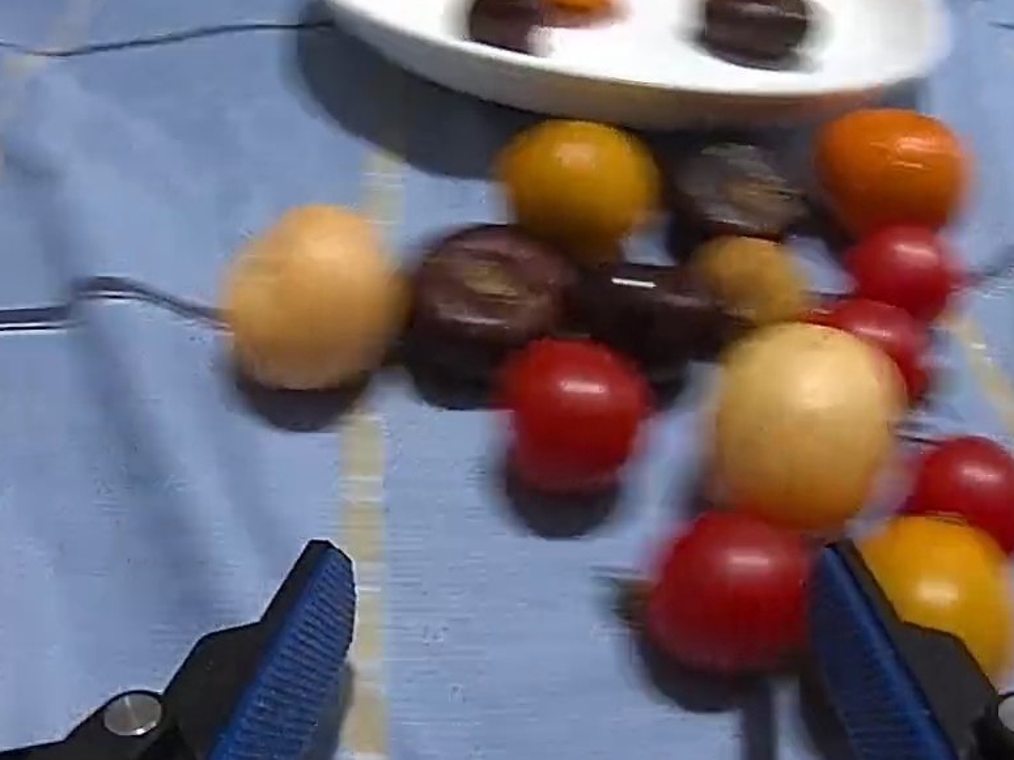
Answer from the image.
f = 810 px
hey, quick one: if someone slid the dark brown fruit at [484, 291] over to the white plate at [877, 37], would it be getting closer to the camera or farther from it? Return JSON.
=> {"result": "farther"}
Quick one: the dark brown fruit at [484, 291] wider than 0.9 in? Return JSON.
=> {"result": true}
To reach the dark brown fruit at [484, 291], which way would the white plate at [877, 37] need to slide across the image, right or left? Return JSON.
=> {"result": "left"}
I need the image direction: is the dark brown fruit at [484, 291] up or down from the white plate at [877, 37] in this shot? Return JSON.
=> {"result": "down"}
